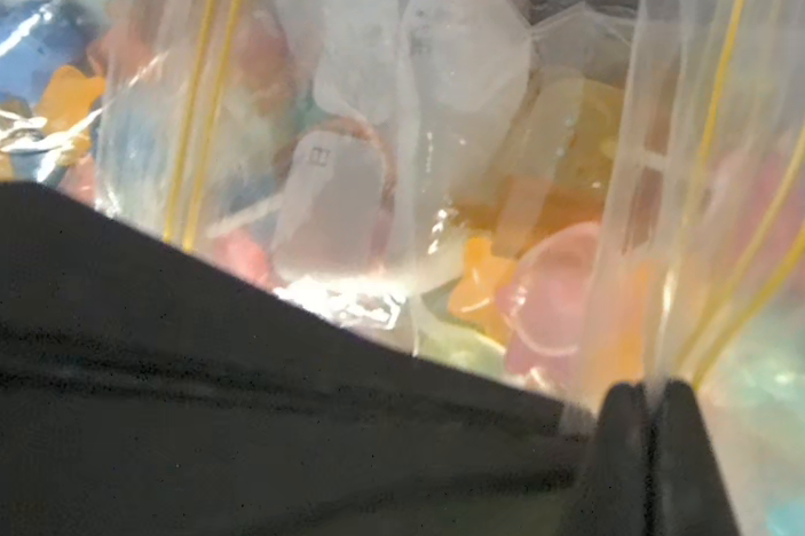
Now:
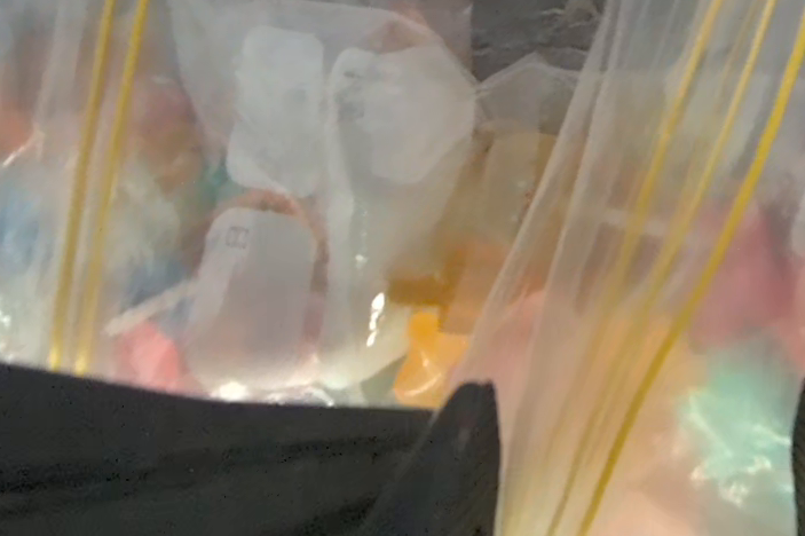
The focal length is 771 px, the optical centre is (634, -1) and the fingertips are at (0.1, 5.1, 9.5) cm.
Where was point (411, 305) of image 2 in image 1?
[468, 229]
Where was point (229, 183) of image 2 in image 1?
[315, 109]
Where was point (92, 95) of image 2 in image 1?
[203, 27]
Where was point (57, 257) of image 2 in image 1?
[170, 167]
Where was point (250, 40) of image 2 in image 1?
out of view
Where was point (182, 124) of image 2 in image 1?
[277, 56]
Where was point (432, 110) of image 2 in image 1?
[492, 49]
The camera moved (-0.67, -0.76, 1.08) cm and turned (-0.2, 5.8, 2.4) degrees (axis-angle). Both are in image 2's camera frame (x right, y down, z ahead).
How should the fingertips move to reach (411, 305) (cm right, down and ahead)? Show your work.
Match in image 1: (468, 229)
Lens distortion: small
Without the rotation = (468, 229) rotated by (0.2, -5.8, -2.4) degrees = (395, 241)
Parallax in y = 241 - 305 = -64 px
Pixels from centre = 241 - (-1) = 242 px
Depth = (focal length * move down - pixels from centre * move ahead) / parallax = (771 * (-0.76) - 242 * 1.08) / (-64) = (-585.96 - 261.36) / (-64) = -847.32 / (-64) = 13.2 cm
Right of the camera ~ -3.8 cm
Down from the camera ~ 4.9 cm
Offset = (right, down, depth) - fingertips = (-3.8, 4.9, 13.2) - (0.1, 5.1, 9.5) = (-3.9, -0.2, 3.7) cm
Would closing now pinch that exact spot? no
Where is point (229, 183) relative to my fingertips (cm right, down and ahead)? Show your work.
Match in image 1: (315, 109)
Lens distortion: small
Without the rotation = (315, 109) rotated by (0.2, -5.8, -2.4) degrees = (225, 127)
Parallax in y = 127 - 183 = -56 px
Pixels from centre = 127 - (-1) = 128 px
Depth = (focal length * move down - pixels from centre * move ahead) / parallax = (771 * (-0.76) - 128 * 1.08) / (-56) = (-585.96 - 138.24) / (-56) = -724.2 / (-56) = 12.9 cm
Right of the camera ~ -6.8 cm
Down from the camera ~ 2.9 cm
Offset = (right, down, depth) - fingertips = (-6.8, 2.9, 12.9) - (0.1, 5.1, 9.5) = (-6.9, -2.2, 3.4) cm
Would closing now pinch that exact spot? no
